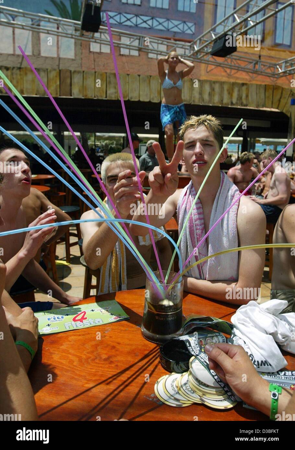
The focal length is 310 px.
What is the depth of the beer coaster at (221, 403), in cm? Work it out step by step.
Edges: (202, 403), (237, 403)
True size ≈ 8.6 cm
Apparent size = 237 − 202 = 35 px
Depth = focal length × true size / apparent size = 310 × 8.6 / 35 = 76.2 cm
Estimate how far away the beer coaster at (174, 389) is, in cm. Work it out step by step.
Edges: (172, 373), (185, 406)
True size ≈ 9.1 cm
Apparent size = √((185 − 172)² + (406 − 373)²) = 35 px
Depth = focal length × true size / apparent size = 310 × 9.1 / 35 = 80.6 cm
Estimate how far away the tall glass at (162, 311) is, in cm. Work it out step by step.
Edges: (171, 272), (163, 341)
True size ≈ 22.4 cm
Apparent size = √((171 − 163)² + (341 − 272)²) = 69 px
Depth = focal length × true size / apparent size = 310 × 22.4 / 69 = 100.6 cm
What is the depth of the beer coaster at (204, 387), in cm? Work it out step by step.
Edges: (188, 374), (225, 394)
True size ≈ 10.6 cm
Apparent size = √((225 − 188)² + (394 − 374)²) = 42 px
Depth = focal length × true size / apparent size = 310 × 10.6 / 42 = 78.2 cm
